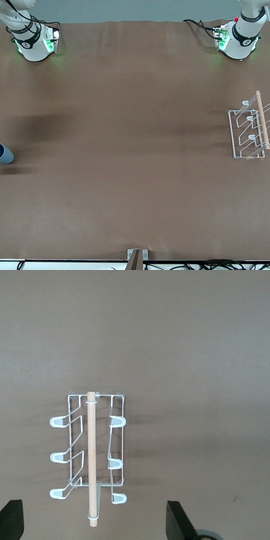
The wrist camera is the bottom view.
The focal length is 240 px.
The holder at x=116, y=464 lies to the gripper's right.
